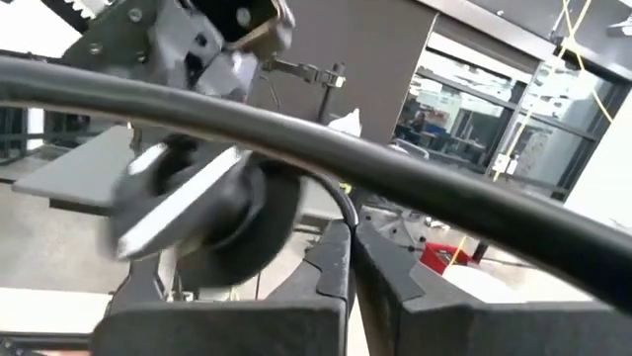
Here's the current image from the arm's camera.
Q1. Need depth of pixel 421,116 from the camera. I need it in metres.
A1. 3.70 m

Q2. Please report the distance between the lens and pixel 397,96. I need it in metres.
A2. 3.46 m

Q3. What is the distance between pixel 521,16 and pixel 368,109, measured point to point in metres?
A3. 1.87 m

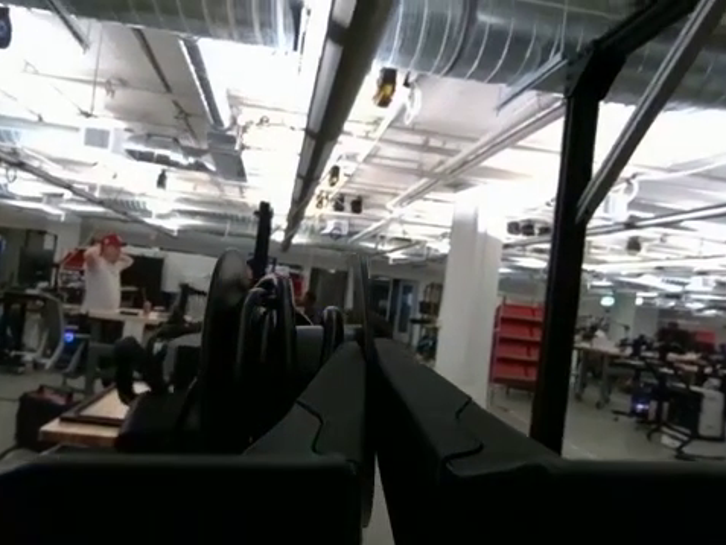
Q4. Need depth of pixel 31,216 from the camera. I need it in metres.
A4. 4.95 m

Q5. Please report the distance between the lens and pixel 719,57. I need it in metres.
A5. 2.47 m

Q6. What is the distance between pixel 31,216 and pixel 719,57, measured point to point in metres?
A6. 5.79 m

